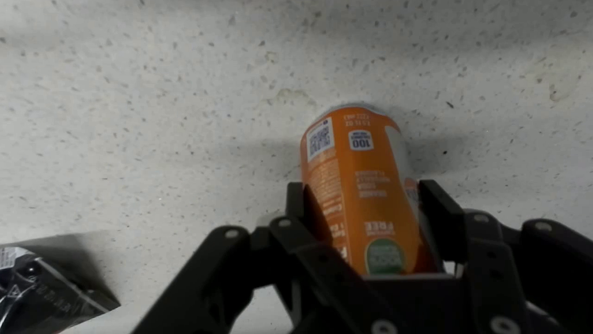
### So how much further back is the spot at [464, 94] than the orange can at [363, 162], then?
roughly 3 cm

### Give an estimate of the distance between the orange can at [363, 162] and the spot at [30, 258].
roughly 22 cm

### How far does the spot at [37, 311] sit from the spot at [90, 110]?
roughly 15 cm

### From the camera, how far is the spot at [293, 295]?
roughly 11 cm

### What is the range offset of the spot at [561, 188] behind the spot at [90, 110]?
roughly 6 cm

